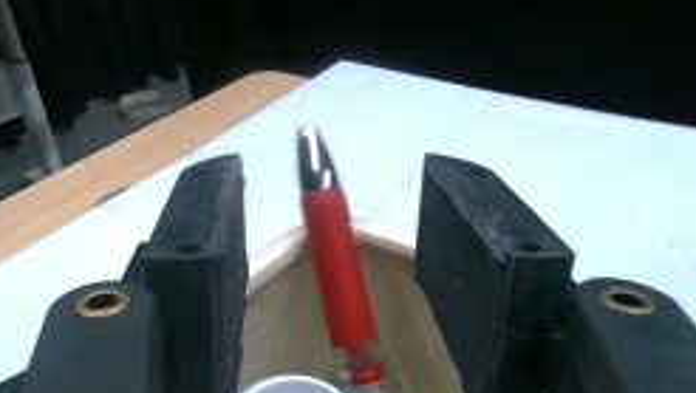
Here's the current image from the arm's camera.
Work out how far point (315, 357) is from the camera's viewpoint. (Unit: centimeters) About 16.5 cm from the camera.
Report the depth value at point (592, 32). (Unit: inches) Approximately 33.6 in.
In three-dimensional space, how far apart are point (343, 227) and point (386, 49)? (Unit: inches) It's about 38.2 in.
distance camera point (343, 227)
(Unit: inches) The camera is 5.6 in from point (343, 227).
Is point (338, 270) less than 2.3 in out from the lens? Nope.
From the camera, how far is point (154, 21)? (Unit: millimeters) The camera is 2264 mm from point (154, 21).
